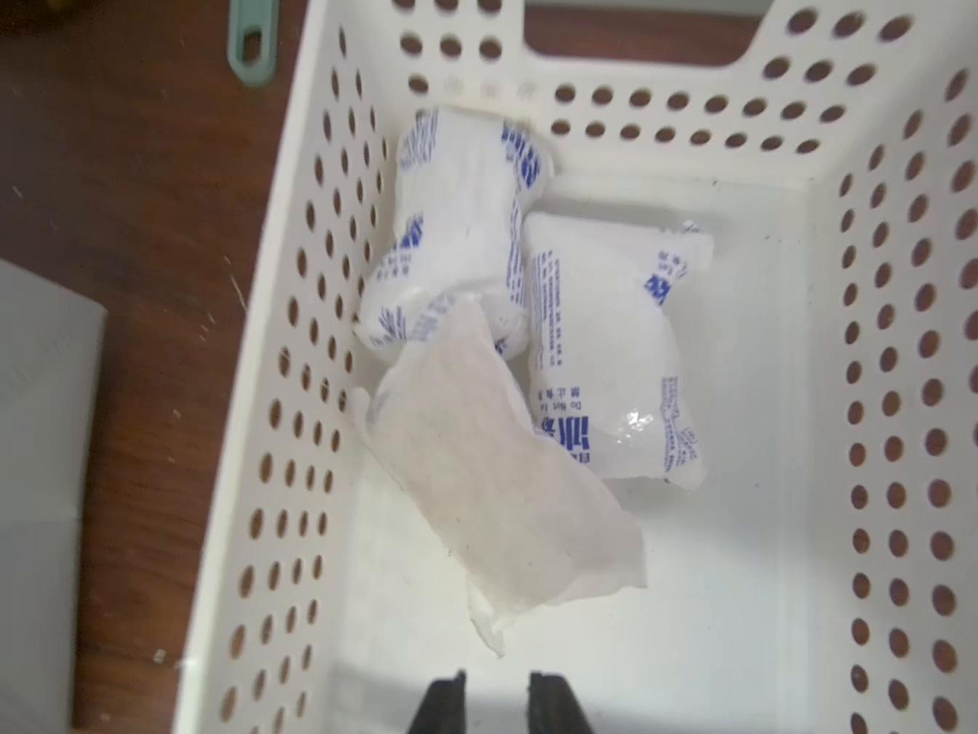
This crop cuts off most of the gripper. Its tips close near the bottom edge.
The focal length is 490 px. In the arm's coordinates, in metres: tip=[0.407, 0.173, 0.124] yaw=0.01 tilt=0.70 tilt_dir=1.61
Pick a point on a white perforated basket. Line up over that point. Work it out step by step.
White perforated basket: at (829, 692)
Going straight down, the gripper lands at: (485, 633)
Error right in the image ~ 0.129 m
Error up in the image ~ -0.017 m
Image right, in the arm's axes = (cos(yaw), sin(yaw)) = (cos(0.01), sin(0.01)) = (1.000, 0.010)
Image up, in the arm's axes = (-sin(yaw), cos(yaw)) = (-0.010, 1.000)
Move = error right * image right + error up * image up = 0.129 * (1.000, 0.010) + (-0.017) * (-0.010, 1.000) = (0.129, -0.016) m
Goal = tip + move = (0.407, 0.173) + (0.129, -0.016) = (0.536, 0.157) m
Distance to move = sqrt(0.129**2 + (-0.016)**2) = 0.130 m
Lined up already (within 0.02 m)? 0.130 >= 0.02, so no
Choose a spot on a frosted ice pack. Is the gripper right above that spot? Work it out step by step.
Frosted ice pack: at (607, 400)
Going straight down, the gripper lands at: (485, 633)
Error right in the image ~ 0.045 m
Error up in the image ~ 0.081 m
Image right, in the arm's axes = (cos(yaw), sin(yaw)) = (cos(0.01), sin(0.01)) = (1.000, 0.010)
Image up, in the arm's axes = (-sin(yaw), cos(yaw)) = (-0.010, 1.000)
Move = error right * image right + error up * image up = 0.045 * (1.000, 0.010) + 0.081 * (-0.010, 1.000) = (0.044, 0.081) m
Goal = tip + move = (0.407, 0.173) + (0.044, 0.081) = (0.451, 0.254) m
Distance to move = sqrt(0.044**2 + 0.081**2) = 0.092 m
Lined up (within 0.02 m)? 0.092 >= 0.02, so no
